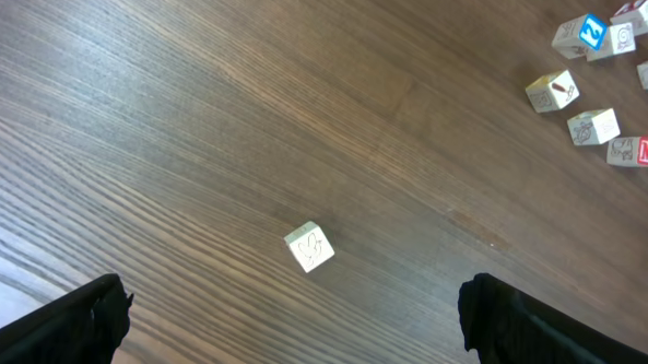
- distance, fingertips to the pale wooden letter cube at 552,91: 38 cm.
